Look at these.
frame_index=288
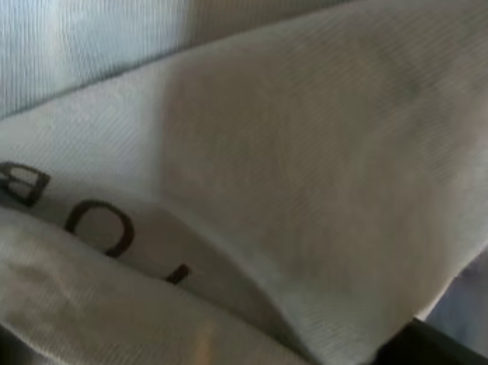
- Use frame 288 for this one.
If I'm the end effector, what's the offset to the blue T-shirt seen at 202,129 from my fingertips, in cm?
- right by 0.4 cm, up by 4.2 cm, forward by 1.0 cm
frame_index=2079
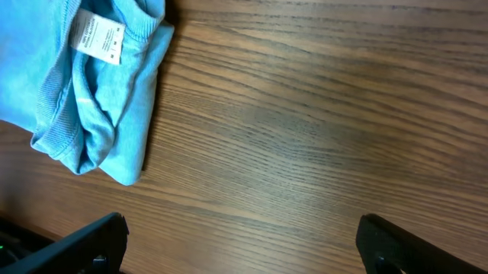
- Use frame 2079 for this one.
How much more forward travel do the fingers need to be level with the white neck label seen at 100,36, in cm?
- 10.5 cm
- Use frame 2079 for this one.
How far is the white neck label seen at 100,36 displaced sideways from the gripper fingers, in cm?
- left by 9.5 cm
